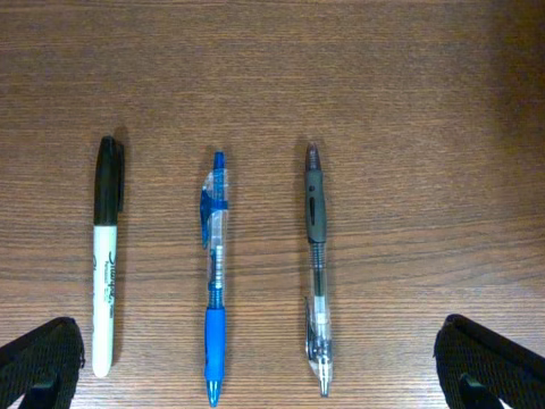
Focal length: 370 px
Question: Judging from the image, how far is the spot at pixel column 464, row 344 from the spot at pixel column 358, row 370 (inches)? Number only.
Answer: 5.8

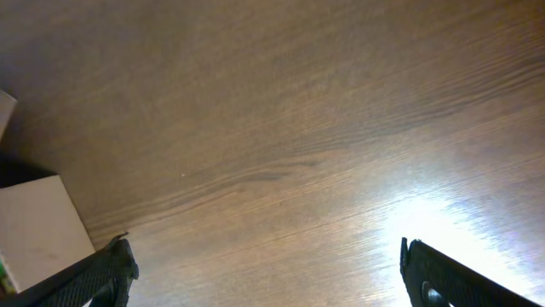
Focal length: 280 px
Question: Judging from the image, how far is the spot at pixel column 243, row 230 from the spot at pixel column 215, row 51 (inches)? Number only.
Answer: 8.7

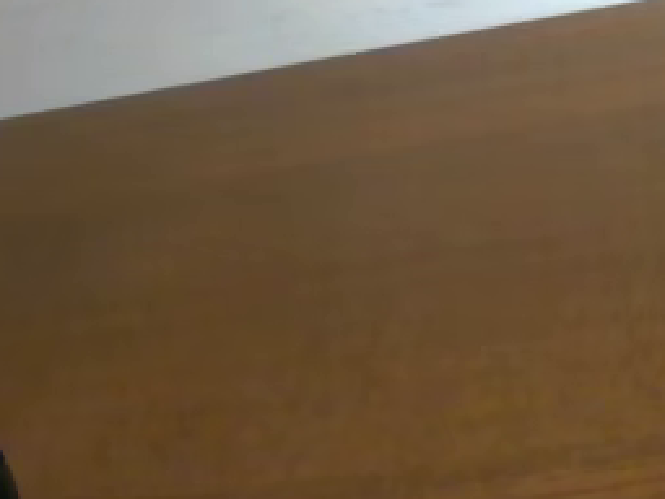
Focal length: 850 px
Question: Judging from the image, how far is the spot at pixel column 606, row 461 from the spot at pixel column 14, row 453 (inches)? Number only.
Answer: 9.4

